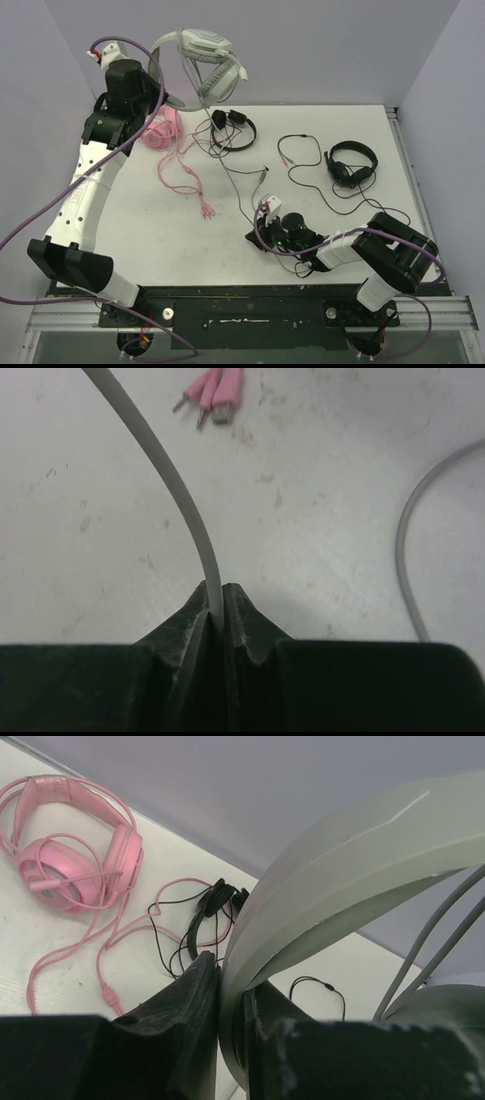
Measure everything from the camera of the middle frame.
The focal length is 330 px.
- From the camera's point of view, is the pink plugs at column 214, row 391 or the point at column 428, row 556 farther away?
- The pink plugs at column 214, row 391.
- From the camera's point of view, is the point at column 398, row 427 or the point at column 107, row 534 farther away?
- The point at column 107, row 534.
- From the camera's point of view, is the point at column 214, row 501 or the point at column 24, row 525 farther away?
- The point at column 24, row 525.
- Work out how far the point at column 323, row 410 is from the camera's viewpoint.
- 20.1 centimetres.
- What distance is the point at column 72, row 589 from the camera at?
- 21.0 centimetres.
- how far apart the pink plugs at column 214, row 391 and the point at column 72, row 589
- 16.3 centimetres.
